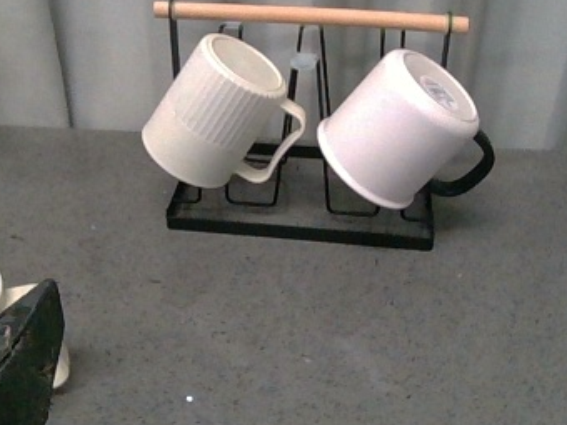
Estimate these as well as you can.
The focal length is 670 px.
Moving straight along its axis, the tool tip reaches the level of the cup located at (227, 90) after 35.9 cm.
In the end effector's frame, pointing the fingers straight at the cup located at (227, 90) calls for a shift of 3.8 cm to the left and 13.4 cm down.
